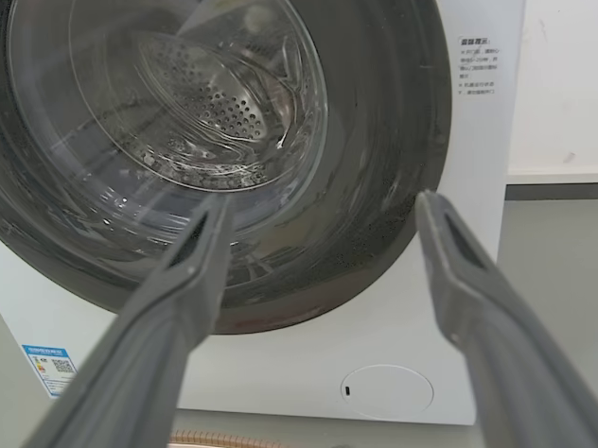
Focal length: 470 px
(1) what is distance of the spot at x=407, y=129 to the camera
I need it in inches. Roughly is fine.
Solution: 14 in
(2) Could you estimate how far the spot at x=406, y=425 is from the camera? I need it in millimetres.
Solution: 657 mm
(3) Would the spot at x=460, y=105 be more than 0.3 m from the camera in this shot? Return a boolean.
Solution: true
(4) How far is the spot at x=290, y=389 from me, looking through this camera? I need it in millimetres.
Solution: 646 mm
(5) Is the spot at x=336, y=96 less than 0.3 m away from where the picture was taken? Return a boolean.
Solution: false
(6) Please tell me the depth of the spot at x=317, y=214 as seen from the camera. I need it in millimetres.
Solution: 440 mm
